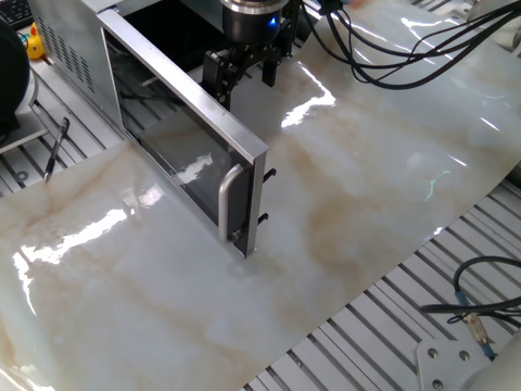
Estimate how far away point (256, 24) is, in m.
0.608
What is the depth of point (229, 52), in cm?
64.9
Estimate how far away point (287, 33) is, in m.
0.695
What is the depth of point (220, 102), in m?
0.703
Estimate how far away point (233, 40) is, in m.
0.635
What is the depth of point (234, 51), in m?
0.645
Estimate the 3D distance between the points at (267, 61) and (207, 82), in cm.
11.2
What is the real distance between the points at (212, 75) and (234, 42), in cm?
5.0
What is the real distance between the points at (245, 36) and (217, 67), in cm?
5.2
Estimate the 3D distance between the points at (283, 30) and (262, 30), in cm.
8.8
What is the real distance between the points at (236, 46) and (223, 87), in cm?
6.1
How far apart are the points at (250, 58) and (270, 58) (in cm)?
4.8
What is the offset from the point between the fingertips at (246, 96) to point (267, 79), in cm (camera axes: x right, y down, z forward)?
3.1, -2.7, 1.2
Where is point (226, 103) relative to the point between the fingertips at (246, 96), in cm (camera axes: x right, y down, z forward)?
-3.0, 1.8, -3.7
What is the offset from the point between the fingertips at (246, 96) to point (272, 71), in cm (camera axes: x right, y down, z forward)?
3.8, -3.5, -0.9
